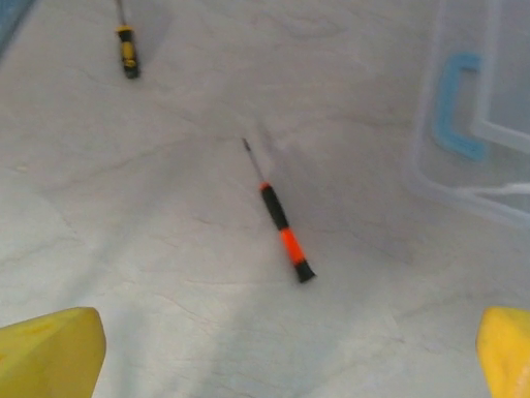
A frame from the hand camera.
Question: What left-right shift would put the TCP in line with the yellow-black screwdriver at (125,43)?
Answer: left 16.1 cm

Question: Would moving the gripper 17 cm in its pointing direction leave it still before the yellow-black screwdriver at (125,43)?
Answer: yes

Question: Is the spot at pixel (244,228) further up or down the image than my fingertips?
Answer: up

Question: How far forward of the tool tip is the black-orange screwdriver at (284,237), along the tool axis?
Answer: 22.9 cm

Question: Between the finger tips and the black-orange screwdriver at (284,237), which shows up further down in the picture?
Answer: the finger tips

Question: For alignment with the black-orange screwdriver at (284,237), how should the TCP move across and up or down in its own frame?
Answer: left 0.3 cm, then down 13.1 cm

